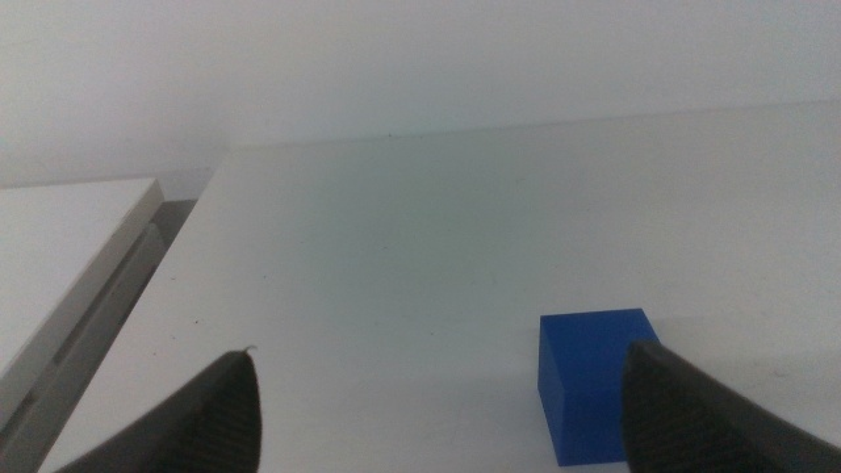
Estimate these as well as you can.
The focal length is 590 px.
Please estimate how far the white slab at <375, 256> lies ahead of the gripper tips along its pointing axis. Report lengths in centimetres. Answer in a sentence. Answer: Along the gripper's pointing direction, the white slab at <375, 256> lies ahead of the fingertips by 30.8 cm.
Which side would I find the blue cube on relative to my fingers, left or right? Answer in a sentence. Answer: From the hand's current position, the blue cube is to the right.
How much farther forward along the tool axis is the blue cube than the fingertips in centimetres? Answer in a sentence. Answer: Measured along the approach axis, the fingertips are short of the blue cube by 14.0 cm.
